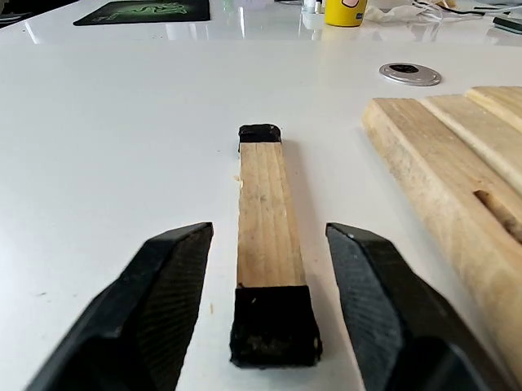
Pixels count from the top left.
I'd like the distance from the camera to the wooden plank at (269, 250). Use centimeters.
It's 10.3 cm away.
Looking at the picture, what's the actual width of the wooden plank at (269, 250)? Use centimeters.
I'd estimate 2.6 cm.
